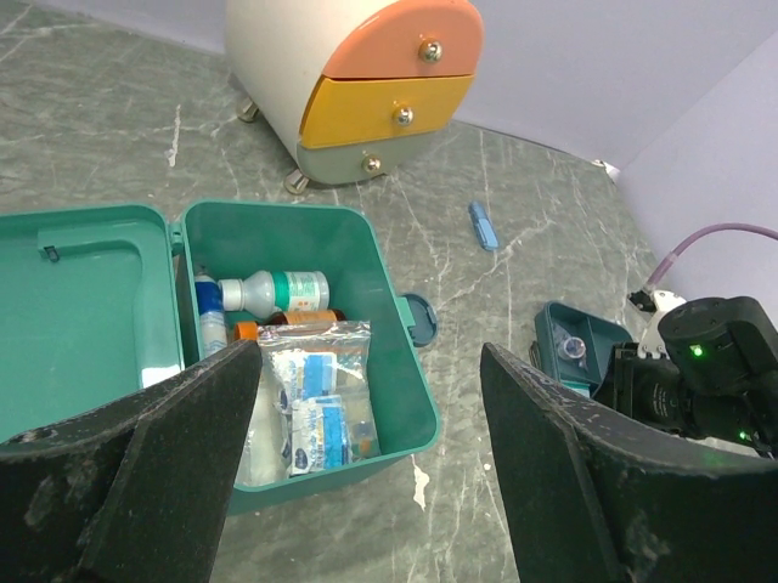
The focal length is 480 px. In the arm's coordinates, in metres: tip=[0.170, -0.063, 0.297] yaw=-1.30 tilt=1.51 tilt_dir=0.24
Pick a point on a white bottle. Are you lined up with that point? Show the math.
White bottle: pixel (269, 292)
Where the gripper would land if it went straight down: (263, 481)
Gap right in the picture ≈ -0.007 m
Gap up in the picture ≈ 0.185 m
Picture right, in the arm's axes = (cos(yaw), sin(yaw)) = (cos(-1.30), sin(-1.30)) = (0.267, -0.964)
Picture up, in the arm's axes = (-sin(yaw), cos(yaw)) = (0.964, 0.267)
Move = gap right * picture right + gap up * picture up = -0.007 * (0.267, -0.964) + 0.185 * (0.964, 0.267) = (0.176, 0.056) m
Goal = tip + move = (0.170, -0.063) + (0.176, 0.056) = (0.346, -0.007) m
Length of the move = sqrt(0.176^2 + 0.056^2) = 0.185 m
Lined up (within 0.02 m)? 0.185 >= 0.02, so no
